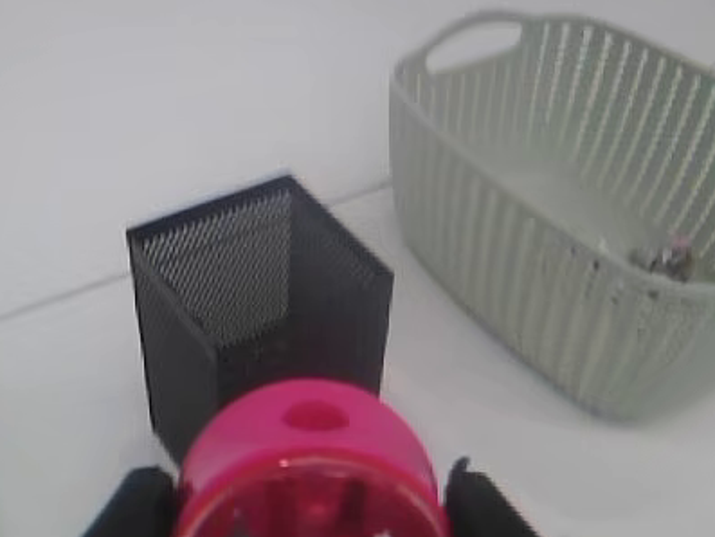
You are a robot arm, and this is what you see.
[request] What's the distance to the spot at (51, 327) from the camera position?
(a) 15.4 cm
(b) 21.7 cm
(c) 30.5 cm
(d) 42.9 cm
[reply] d
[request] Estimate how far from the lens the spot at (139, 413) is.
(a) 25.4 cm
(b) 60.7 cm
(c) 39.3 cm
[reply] c
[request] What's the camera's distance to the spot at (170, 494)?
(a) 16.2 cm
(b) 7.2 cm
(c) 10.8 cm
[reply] c
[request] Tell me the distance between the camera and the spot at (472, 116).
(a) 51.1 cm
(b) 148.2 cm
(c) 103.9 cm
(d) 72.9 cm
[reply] a
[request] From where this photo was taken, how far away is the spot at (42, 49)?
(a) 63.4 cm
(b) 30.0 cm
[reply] a
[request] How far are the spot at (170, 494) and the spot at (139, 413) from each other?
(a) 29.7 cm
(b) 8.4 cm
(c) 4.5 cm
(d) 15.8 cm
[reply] a
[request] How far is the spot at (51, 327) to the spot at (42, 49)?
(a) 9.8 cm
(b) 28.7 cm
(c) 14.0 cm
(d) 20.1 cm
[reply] b
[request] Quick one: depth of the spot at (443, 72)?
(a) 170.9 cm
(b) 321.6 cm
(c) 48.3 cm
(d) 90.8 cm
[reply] c
